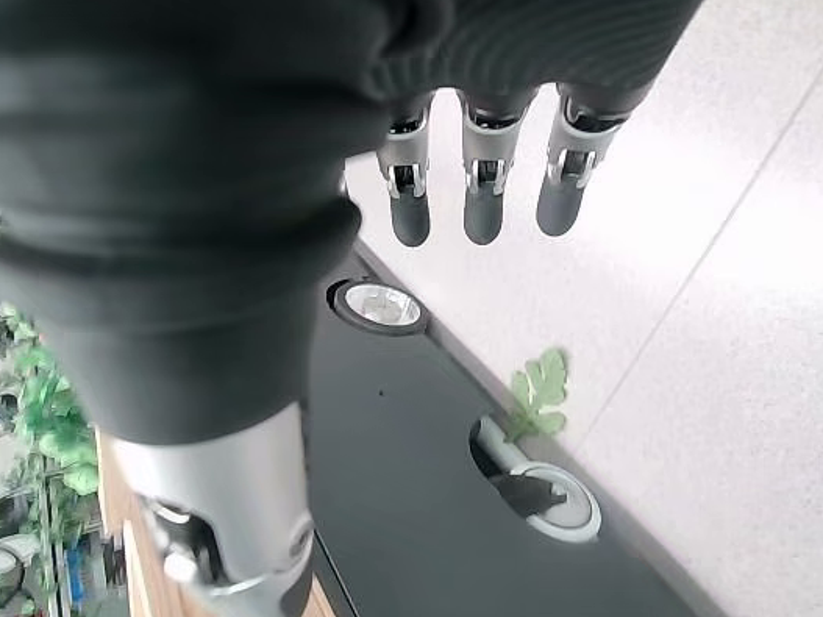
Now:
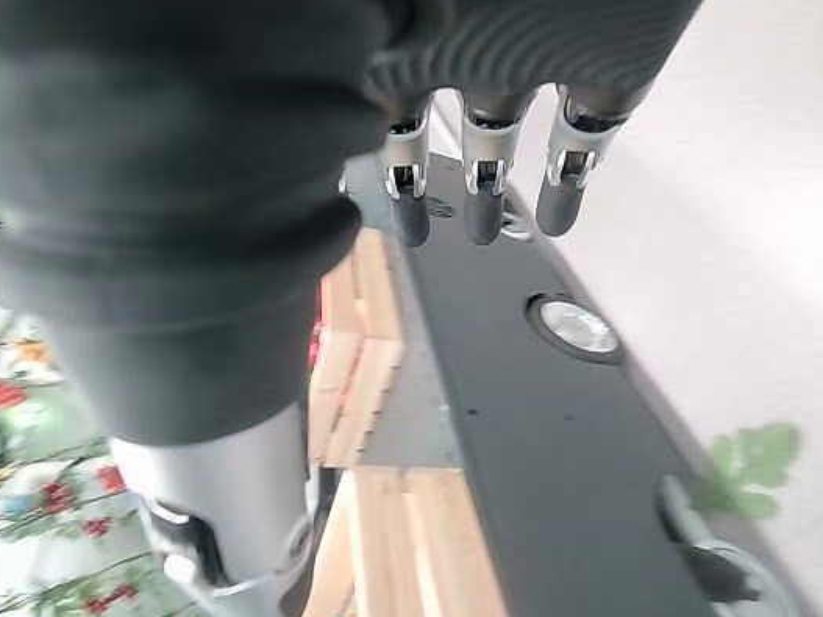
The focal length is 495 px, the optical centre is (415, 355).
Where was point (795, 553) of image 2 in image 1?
[586, 453]
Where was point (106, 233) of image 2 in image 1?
on the gripper
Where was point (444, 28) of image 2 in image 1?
on the gripper
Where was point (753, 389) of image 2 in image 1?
[528, 326]
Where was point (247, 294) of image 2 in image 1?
on the gripper
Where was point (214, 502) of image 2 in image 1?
on the gripper
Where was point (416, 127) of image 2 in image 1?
on the gripper
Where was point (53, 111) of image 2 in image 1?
on the gripper
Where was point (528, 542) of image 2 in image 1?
[362, 519]
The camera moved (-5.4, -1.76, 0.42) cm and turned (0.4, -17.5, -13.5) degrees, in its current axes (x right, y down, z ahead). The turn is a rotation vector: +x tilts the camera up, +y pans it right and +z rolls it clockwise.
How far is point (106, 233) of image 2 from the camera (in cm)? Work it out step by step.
Match in image 1: it moves with the camera, so can't triangulate
Depth by eye ~ 5.1 cm
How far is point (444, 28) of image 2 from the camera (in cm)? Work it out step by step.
Match in image 1: it moves with the camera, so can't triangulate
Depth by eye ~ 7.3 cm
